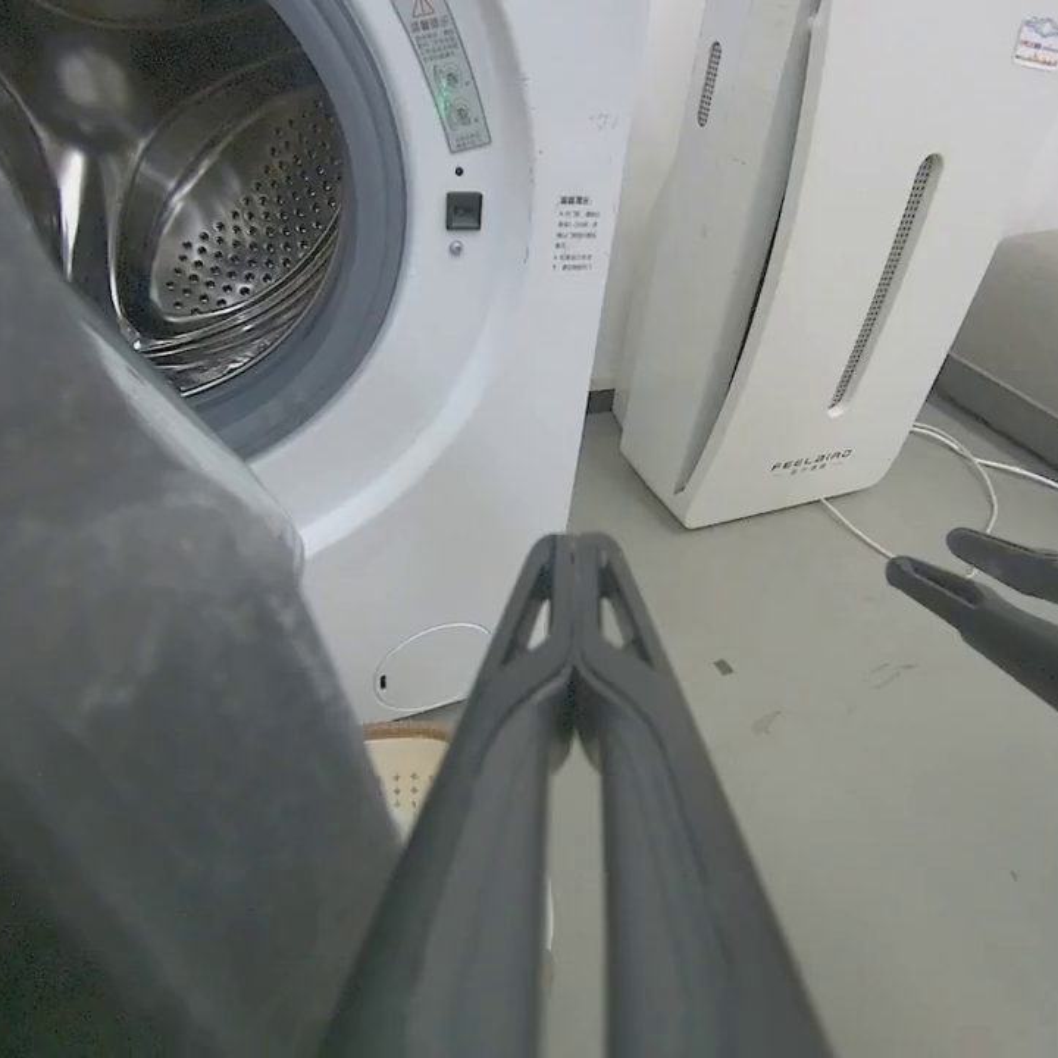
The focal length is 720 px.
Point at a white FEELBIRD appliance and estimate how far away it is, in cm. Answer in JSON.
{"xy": [869, 108], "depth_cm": 66.0}
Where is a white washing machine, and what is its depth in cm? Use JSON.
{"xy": [275, 127], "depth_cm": 64.4}
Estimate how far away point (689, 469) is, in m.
0.959
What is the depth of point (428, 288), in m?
0.446
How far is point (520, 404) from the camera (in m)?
0.506
